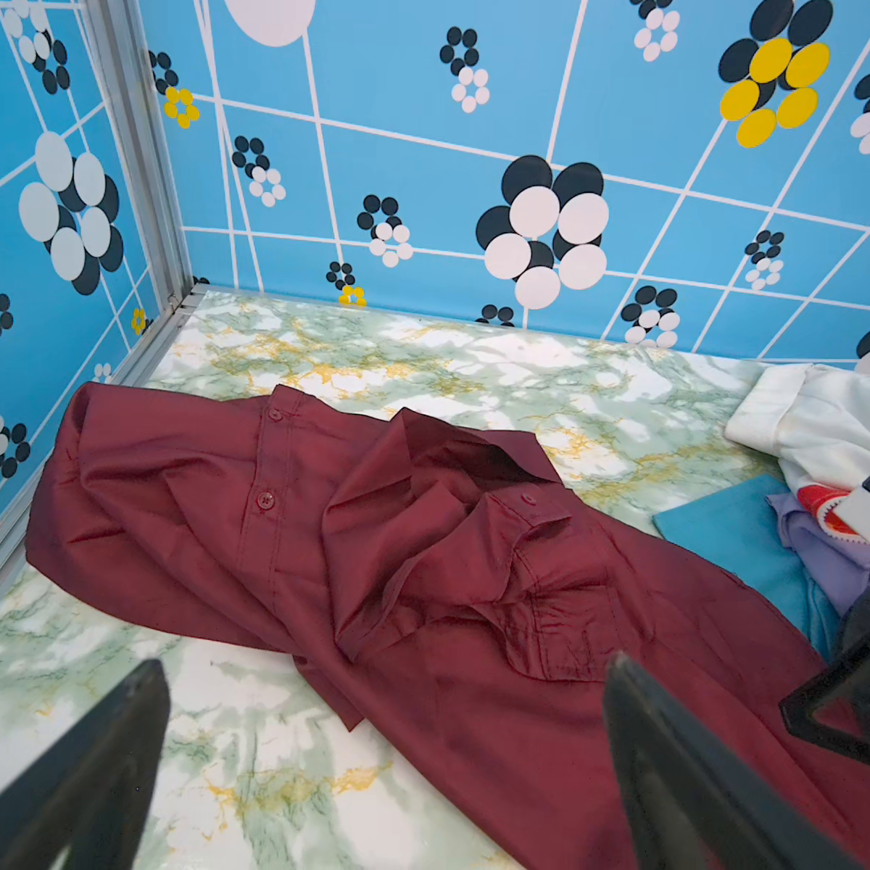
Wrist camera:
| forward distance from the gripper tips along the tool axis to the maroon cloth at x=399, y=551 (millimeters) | 193 |
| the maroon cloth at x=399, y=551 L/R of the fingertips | right |
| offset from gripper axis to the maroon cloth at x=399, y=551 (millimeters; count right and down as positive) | (17, 142) |
